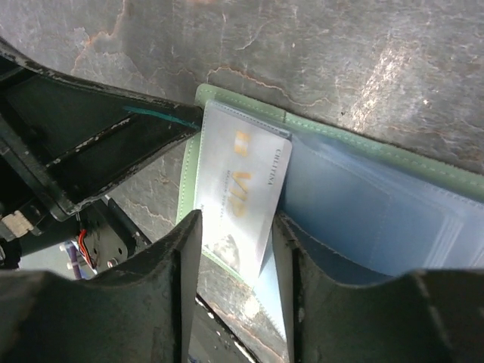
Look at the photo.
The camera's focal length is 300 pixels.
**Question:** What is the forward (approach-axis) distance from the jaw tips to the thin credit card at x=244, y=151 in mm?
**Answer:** 26 mm in the pointing direction.

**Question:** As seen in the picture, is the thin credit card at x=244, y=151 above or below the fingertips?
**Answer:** The thin credit card at x=244, y=151 appears above the fingertips in the picture.

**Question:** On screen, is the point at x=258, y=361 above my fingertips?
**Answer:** No.

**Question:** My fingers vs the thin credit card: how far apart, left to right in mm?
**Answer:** From here, 4 mm to the right.

